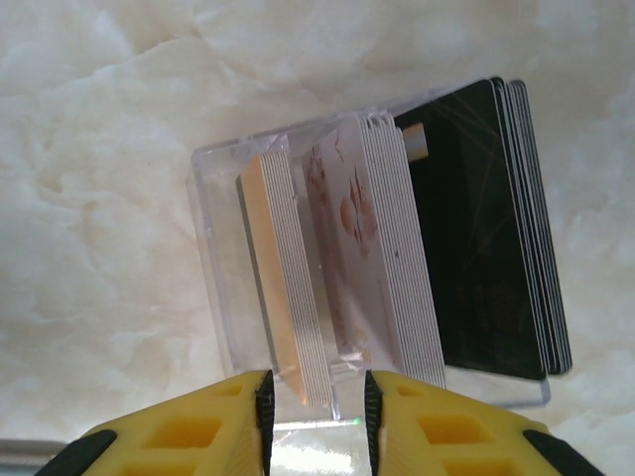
Of the point at 260,144 and the point at 470,292, which one is farther from the camera? Answer in a sentence.

The point at 260,144 is more distant.

Of the point at 180,331 and the point at 389,201, which one is farther from the camera? Answer in a sentence.

The point at 180,331 is more distant.

Of the point at 436,305 and the point at 346,384, which one is farther from the camera? Answer in a sentence.

The point at 346,384 is more distant.

what is distance of the point at 378,272 to the camera
A rough figure will do. Tell me briefly.

120 mm or so.

